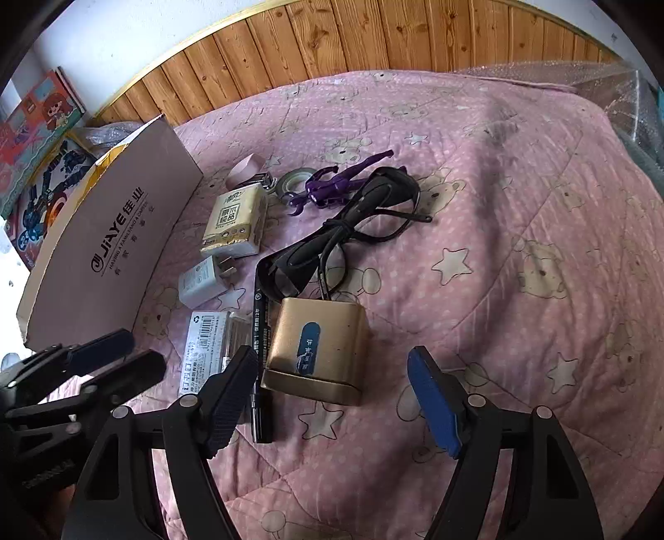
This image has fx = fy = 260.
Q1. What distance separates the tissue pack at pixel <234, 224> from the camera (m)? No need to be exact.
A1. 0.21m

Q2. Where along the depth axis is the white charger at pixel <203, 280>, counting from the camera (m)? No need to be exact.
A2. 0.19m

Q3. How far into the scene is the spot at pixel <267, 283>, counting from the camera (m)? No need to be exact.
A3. 0.17m

